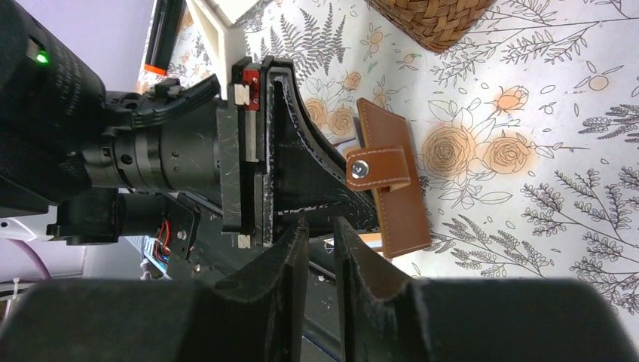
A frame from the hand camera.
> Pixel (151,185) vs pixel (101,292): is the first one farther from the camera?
yes
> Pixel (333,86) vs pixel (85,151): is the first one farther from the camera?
yes
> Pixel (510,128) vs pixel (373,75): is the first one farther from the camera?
no
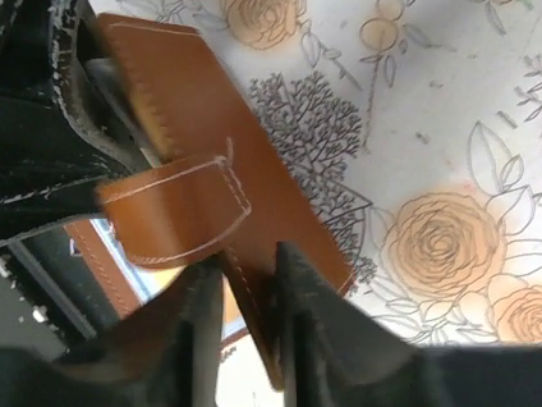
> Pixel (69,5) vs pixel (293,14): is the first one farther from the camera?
no
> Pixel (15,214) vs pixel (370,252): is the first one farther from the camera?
no
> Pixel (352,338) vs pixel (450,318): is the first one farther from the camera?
no
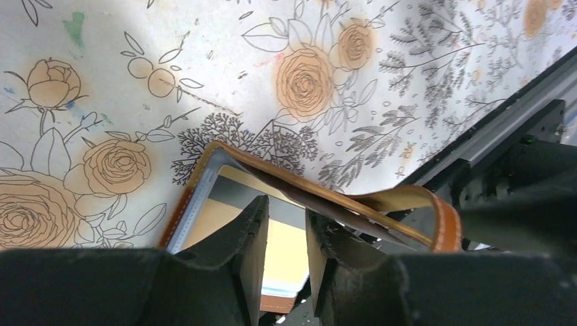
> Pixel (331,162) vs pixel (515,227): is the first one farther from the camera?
yes
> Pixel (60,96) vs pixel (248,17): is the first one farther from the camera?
no
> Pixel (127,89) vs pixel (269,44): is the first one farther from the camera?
no
